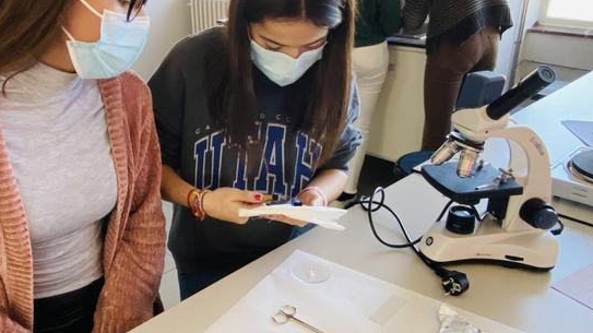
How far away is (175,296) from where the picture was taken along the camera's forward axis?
2148 mm

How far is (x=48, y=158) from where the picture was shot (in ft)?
2.93

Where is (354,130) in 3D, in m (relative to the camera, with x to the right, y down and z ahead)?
(0.13, -0.09, 1.34)

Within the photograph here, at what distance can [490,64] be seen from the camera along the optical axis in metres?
2.83

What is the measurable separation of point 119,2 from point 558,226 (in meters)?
0.93

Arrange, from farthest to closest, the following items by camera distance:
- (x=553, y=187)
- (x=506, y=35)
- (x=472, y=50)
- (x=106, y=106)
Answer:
(x=506, y=35) → (x=472, y=50) → (x=553, y=187) → (x=106, y=106)

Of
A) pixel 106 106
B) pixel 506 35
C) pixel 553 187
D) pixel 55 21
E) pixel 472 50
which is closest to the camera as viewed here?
pixel 55 21

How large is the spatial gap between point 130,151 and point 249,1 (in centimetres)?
38

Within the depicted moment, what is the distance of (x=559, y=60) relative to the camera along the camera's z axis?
3.40 meters

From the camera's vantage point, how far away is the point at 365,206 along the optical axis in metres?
1.25

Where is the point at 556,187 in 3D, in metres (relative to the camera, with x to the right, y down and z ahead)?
(0.60, 0.05, 1.35)

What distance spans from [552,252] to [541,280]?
0.06 metres

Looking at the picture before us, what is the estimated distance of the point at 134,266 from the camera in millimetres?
1044

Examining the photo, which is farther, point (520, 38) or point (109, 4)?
point (520, 38)

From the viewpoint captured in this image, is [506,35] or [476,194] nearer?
[476,194]

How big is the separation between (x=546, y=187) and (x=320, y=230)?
1.39 ft

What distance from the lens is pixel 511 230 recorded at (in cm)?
107

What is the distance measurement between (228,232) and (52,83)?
51cm

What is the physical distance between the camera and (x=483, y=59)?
2786 millimetres

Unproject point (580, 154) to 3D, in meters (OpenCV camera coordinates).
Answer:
(0.69, -0.03, 1.44)

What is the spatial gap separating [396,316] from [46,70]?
28.6 inches

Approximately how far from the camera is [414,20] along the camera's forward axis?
2785 millimetres

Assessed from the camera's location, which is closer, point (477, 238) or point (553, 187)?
point (477, 238)
